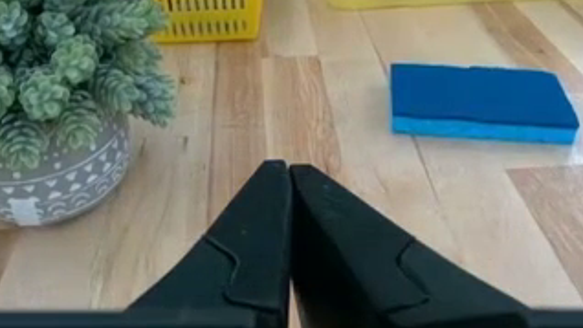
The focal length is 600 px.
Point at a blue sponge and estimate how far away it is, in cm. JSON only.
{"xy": [481, 101], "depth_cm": 36.1}
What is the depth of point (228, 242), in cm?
7.3
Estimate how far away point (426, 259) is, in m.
0.069
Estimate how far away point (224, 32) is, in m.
0.477
